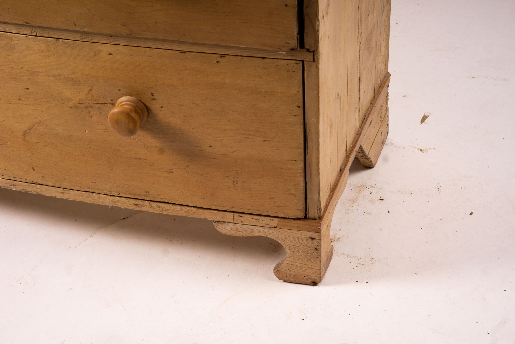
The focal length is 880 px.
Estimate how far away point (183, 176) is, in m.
1.355
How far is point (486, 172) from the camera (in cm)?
164.2
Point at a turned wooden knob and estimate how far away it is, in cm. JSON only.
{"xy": [127, 116], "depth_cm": 125.5}
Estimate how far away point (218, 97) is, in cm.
126.3
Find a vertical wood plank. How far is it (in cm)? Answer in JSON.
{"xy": [313, 139], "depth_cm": 125.5}
